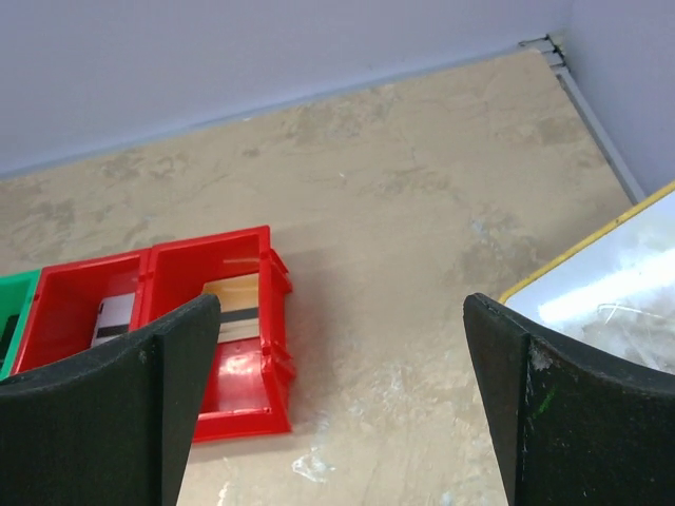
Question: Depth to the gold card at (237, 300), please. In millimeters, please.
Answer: 441 millimeters.

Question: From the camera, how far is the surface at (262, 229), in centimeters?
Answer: 40.9 centimeters.

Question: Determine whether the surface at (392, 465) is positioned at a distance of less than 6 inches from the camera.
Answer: No.

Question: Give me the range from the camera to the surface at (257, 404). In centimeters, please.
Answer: 38.4 centimeters.

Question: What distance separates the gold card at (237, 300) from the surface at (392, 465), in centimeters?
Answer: 22.2 centimeters.

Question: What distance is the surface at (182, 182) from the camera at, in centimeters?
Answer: 54.9 centimeters.

